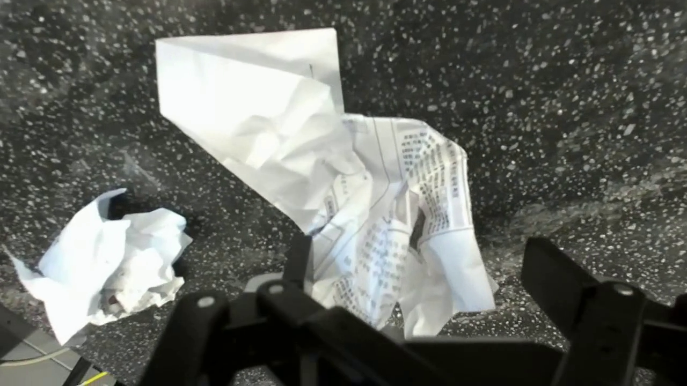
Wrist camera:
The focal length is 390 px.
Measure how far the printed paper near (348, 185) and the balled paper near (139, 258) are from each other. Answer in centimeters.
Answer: 10.2 centimeters
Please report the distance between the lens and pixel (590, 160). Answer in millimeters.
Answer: 177 millimeters
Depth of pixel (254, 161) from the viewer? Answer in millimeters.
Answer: 175 millimeters
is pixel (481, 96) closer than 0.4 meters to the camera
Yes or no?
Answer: yes
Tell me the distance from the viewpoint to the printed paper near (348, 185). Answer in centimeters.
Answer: 17.5 centimeters
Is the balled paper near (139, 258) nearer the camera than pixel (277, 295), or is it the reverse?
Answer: pixel (277, 295)
